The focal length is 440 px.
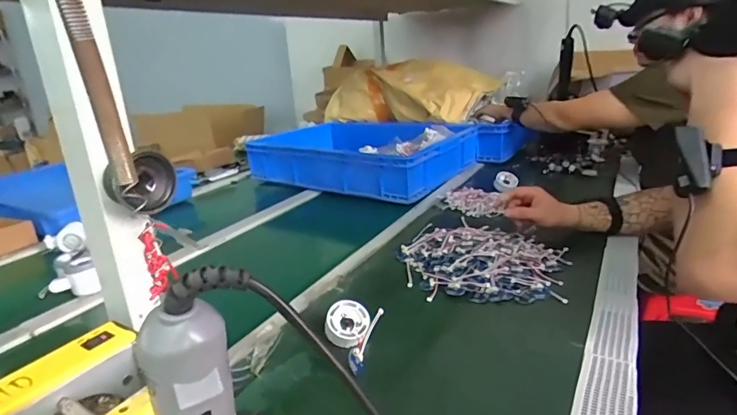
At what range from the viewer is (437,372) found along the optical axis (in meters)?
0.524

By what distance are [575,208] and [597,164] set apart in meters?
0.566

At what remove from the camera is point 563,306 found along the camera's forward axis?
2.058 feet

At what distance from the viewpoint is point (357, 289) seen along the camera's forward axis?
681mm

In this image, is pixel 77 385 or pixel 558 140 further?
pixel 558 140

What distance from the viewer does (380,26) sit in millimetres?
2184

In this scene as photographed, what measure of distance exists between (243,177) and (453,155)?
0.667 metres

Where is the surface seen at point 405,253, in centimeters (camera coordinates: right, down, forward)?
(6.6, 8.1, 78.0)

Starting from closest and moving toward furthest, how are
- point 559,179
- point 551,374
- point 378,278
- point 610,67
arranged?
point 551,374, point 378,278, point 559,179, point 610,67

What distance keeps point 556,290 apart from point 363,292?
0.289 m

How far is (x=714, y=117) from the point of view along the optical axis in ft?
1.770

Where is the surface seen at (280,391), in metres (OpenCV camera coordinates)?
(-0.097, 0.203, 0.484)

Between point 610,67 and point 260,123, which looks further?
point 260,123

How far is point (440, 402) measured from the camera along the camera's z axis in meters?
0.484

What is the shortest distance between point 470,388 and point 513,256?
0.277m

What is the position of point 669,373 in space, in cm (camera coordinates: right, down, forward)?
(46.5, 25.7, 67.8)

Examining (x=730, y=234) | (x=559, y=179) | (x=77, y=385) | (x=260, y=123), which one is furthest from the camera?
(x=260, y=123)

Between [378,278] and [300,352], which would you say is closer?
[300,352]

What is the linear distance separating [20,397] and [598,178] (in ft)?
4.405

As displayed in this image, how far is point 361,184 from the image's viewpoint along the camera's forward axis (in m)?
1.115

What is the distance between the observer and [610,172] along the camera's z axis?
1270 millimetres

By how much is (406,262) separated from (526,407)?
329 mm

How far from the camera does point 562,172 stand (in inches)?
51.29
